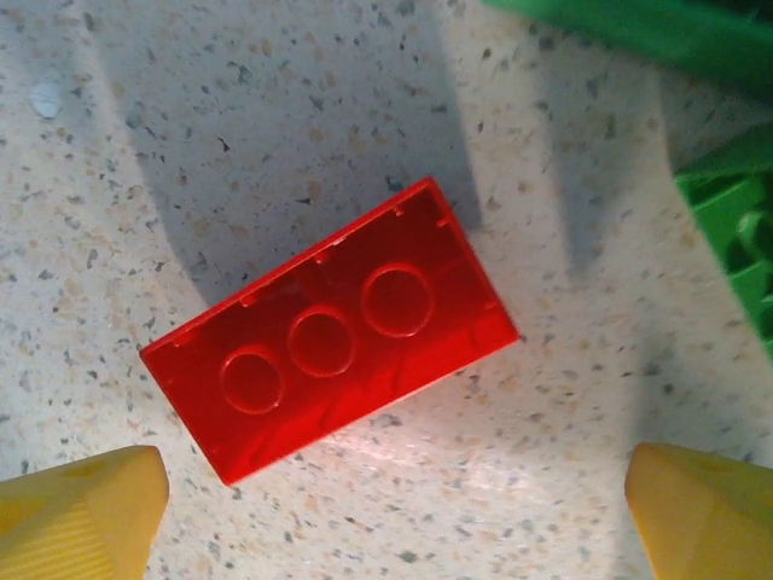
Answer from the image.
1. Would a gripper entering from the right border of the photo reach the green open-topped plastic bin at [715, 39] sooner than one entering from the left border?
Yes
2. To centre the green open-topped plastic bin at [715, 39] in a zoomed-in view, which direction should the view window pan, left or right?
Right
